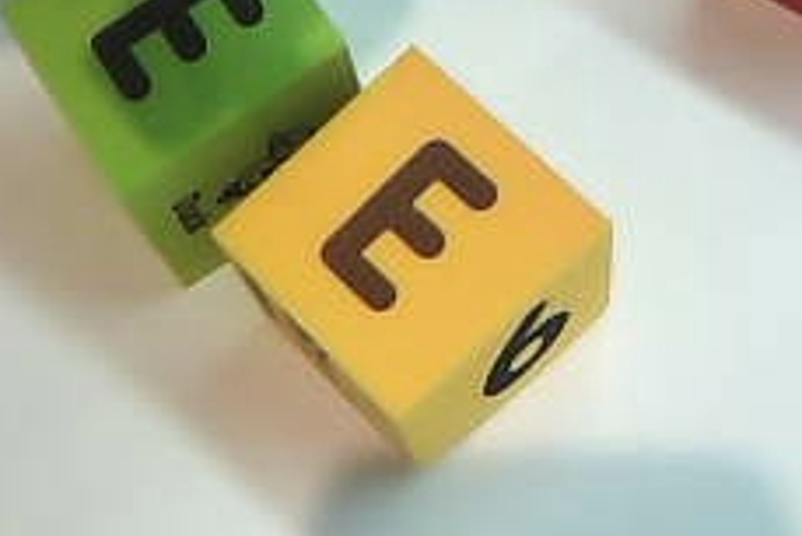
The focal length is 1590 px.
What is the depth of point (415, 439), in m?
0.292
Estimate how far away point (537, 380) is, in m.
0.316
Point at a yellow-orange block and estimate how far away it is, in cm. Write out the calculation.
Position in the image: (436, 264)
Edge pixels: (316, 133), (535, 369)
Apparent size = √((535 - 316)² + (369 - 133)²) = 322 px
True size ≈ 6.1 cm
Depth = focal length · true size / apparent size = 1590 · 6.1 / 322 = 30.1 cm
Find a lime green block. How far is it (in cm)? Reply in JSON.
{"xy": [176, 36], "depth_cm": 29.6}
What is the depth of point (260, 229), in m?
0.283
